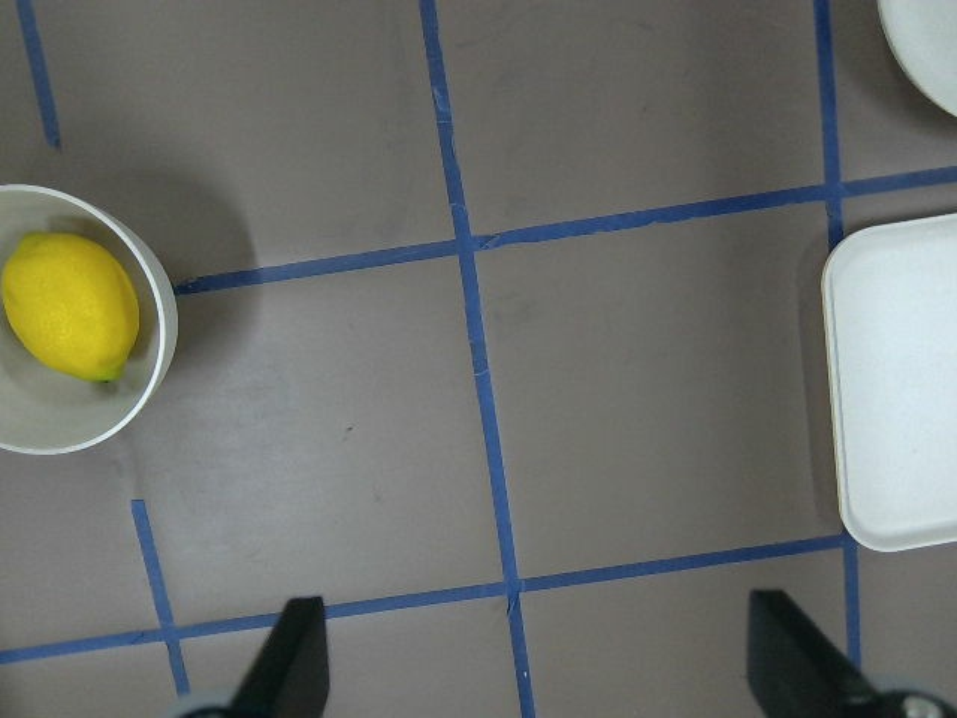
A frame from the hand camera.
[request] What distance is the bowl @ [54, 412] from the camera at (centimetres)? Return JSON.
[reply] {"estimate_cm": 42.6}
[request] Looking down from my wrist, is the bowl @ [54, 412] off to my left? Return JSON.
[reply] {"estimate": true}
